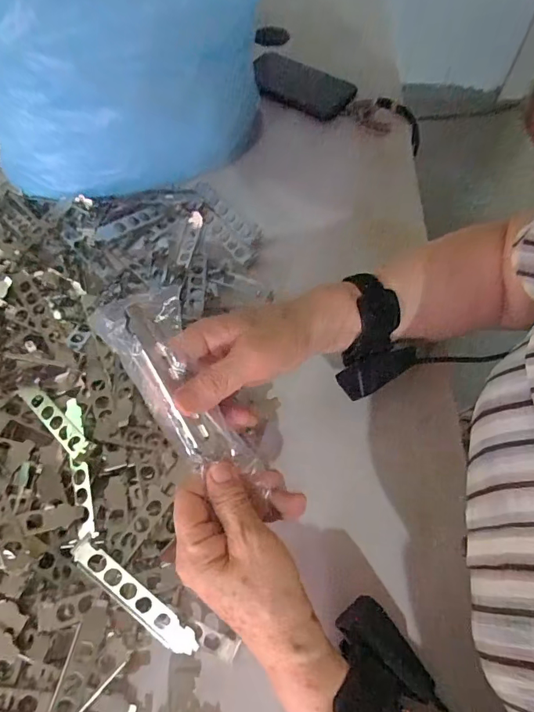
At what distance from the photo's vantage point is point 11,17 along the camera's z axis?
0.40 metres

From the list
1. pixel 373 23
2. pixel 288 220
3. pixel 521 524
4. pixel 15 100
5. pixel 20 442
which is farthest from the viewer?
pixel 373 23

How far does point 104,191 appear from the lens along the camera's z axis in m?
0.52

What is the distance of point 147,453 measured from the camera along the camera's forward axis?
377mm

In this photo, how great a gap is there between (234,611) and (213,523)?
0.06 metres

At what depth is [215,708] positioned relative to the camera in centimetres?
29.4

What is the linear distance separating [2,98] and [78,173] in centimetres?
8.7

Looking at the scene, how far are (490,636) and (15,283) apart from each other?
0.49 metres

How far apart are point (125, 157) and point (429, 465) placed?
0.45 m

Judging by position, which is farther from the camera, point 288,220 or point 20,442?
point 288,220

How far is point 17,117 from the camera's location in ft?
1.51

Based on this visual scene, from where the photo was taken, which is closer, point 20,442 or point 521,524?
point 521,524

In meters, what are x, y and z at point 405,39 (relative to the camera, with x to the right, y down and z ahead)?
(0.283, -0.642, 1.019)

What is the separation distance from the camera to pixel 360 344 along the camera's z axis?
1.309ft

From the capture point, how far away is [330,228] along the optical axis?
591mm

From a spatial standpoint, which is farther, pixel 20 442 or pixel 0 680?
pixel 20 442

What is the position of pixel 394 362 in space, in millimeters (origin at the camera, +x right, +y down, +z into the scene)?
(112, 10, 402)

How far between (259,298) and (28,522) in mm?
303

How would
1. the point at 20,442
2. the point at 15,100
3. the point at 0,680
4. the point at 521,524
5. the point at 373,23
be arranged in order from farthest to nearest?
the point at 373,23 → the point at 15,100 → the point at 20,442 → the point at 0,680 → the point at 521,524

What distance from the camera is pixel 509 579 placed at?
0.24m

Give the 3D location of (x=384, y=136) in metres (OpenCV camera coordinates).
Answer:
(0.171, -0.315, 0.708)

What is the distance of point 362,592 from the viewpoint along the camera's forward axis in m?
0.34

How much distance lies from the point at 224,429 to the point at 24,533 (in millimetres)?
171
